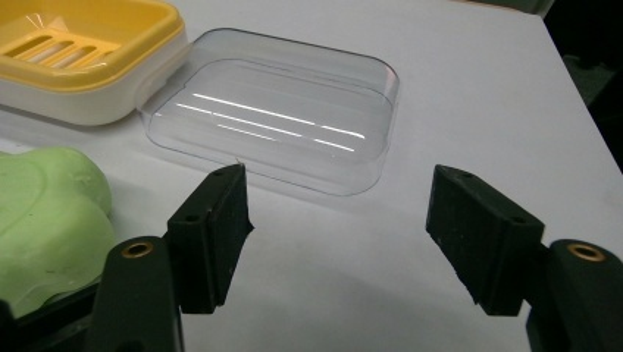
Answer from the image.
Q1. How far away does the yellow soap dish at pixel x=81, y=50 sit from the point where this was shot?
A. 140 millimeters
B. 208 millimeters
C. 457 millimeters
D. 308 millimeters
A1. B.

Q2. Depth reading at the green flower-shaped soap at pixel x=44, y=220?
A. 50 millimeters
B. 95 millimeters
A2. B.

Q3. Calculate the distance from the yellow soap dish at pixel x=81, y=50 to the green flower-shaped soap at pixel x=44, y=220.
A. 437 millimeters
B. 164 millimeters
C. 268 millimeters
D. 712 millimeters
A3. B.

